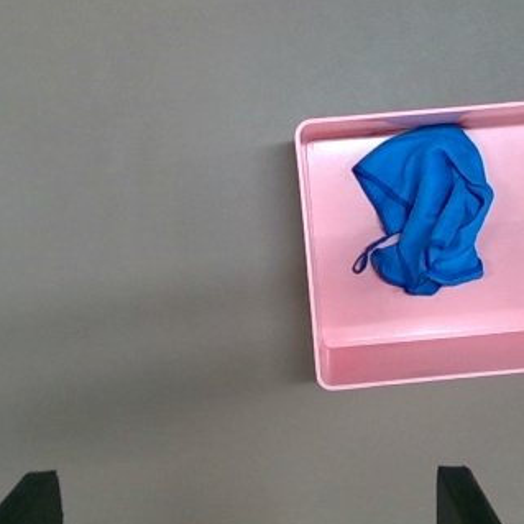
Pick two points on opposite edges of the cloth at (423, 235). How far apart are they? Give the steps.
Actual size ≈ 16.5 cm
Opposite edges: (423, 127), (423, 296)
Size in pixels = 296 - 127 = 169 px
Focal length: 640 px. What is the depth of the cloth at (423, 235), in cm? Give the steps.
Depth = focal length × actual size / size in pixels = 640 × 16.5 / 169 = 62.5 cm
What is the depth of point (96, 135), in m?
0.643
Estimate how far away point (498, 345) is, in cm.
63.9
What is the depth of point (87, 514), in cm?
69.3
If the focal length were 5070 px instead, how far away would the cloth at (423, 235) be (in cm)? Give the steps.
Depth = focal length × actual size / size in pixels = 5070 × 16.5 / 169 = 495.0 cm
